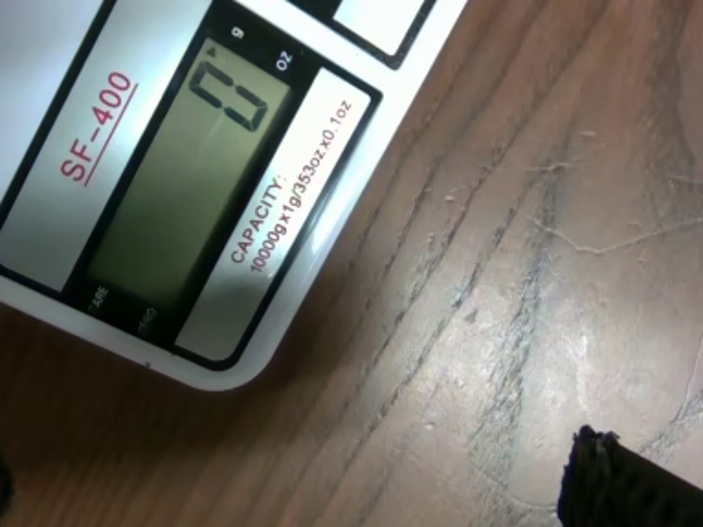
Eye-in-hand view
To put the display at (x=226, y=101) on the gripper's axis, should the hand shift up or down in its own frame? The gripper should go up.
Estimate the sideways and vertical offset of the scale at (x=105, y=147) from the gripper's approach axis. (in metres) The gripper should go 0.04 metres to the left and 0.04 metres up.
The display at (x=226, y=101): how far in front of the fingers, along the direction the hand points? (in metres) Roughly 0.05 metres.
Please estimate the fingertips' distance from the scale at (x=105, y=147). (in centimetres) I'd put it at 7 centimetres.
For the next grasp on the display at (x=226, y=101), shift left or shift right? Going by the photo, left.
